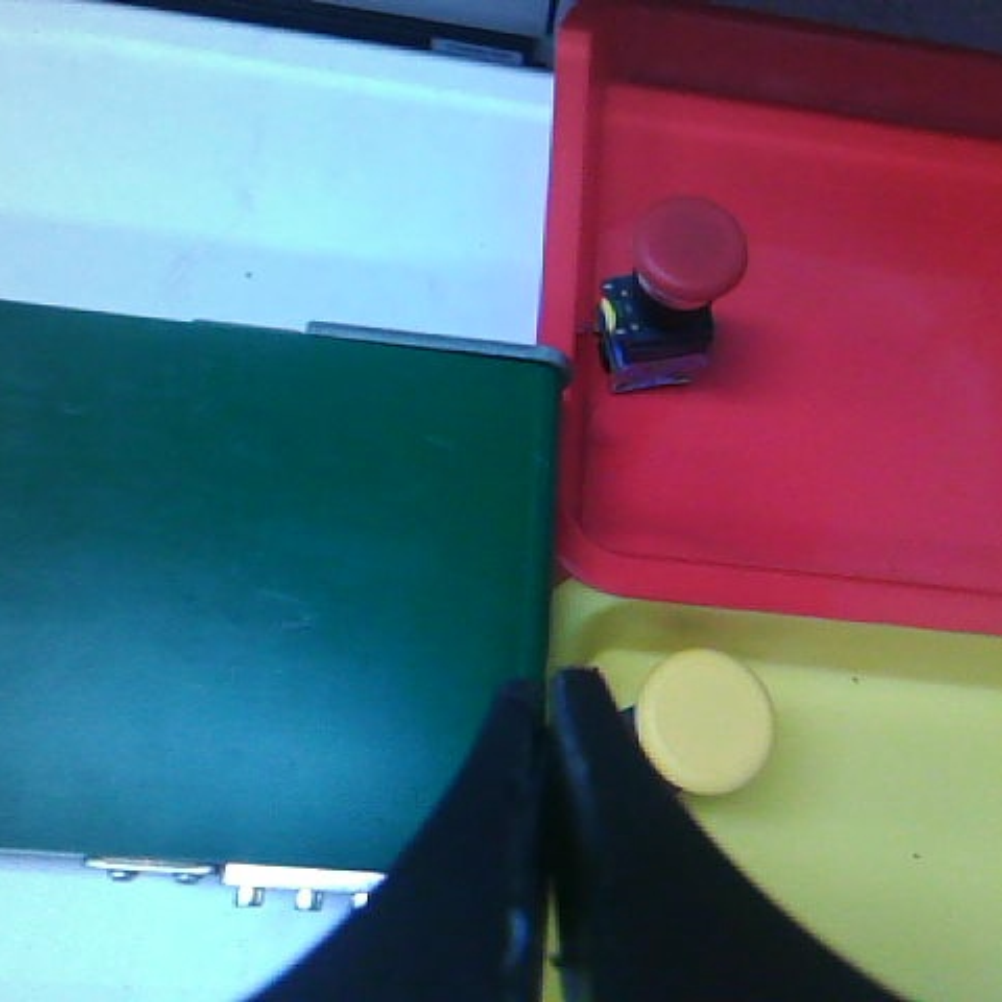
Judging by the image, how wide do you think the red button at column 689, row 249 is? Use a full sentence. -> To grasp the red button at column 689, row 249, the gripper must open about 0.036 m.
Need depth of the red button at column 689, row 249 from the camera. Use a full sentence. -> The depth of the red button at column 689, row 249 is 0.326 m.
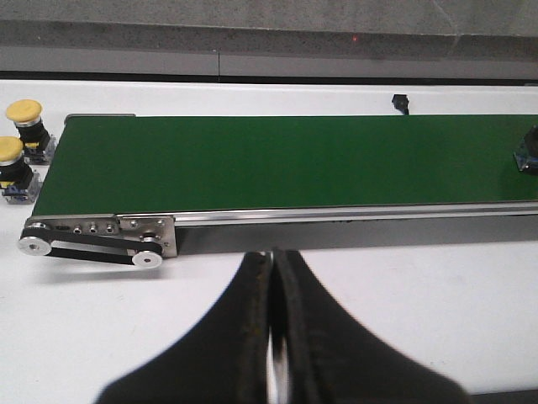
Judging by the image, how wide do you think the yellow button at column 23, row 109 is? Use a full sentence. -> To grasp the yellow button at column 23, row 109, the gripper must open about 0.038 m.
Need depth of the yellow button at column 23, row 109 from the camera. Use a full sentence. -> The depth of the yellow button at column 23, row 109 is 0.477 m.
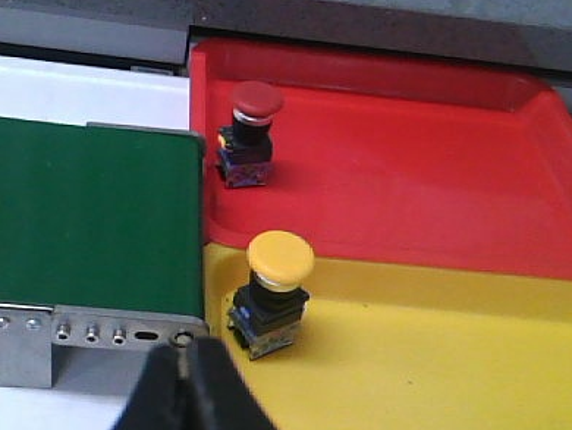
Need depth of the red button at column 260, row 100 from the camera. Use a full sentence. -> The depth of the red button at column 260, row 100 is 0.502 m.
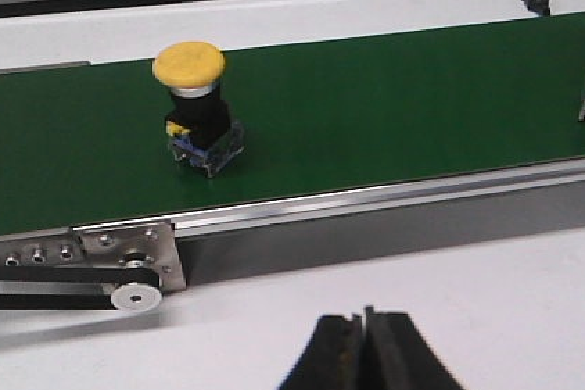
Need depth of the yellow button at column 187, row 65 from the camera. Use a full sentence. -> The depth of the yellow button at column 187, row 65 is 0.369 m.
